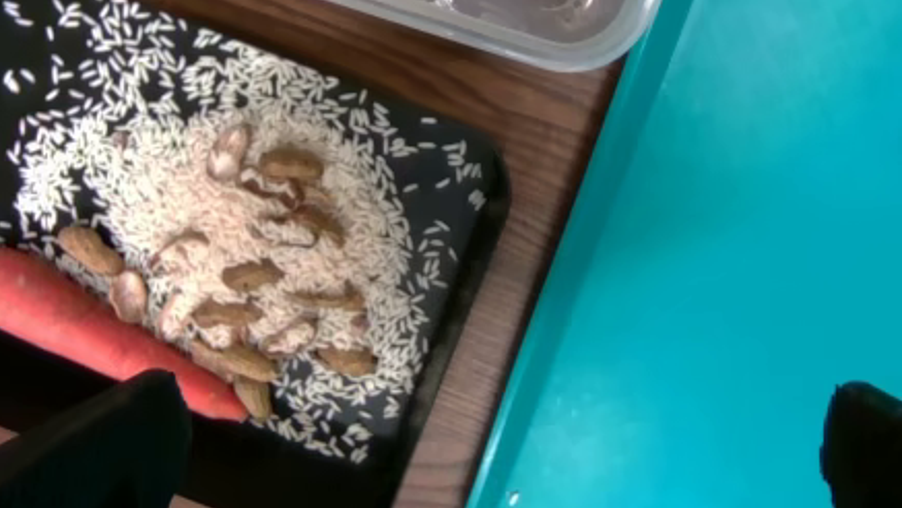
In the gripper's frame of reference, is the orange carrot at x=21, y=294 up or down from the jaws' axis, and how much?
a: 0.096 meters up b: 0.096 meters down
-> b
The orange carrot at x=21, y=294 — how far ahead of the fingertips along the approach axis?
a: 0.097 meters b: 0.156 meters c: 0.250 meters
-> b
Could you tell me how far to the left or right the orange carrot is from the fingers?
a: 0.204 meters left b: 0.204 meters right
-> a
